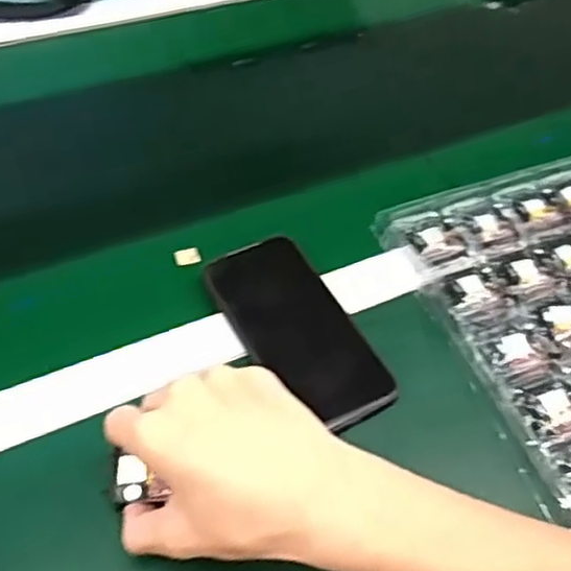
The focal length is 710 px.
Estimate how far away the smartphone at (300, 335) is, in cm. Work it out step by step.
Edges: (236, 250), (361, 422)
Physical span parallel to the image plane ≈ 15.2 cm
Span in the image = √((361 − 236)² + (422 − 250)²) = 213 px
Distance from the camera = focal length × physical span / span in the image = 710 × 15.2 / 213 = 50.7 cm
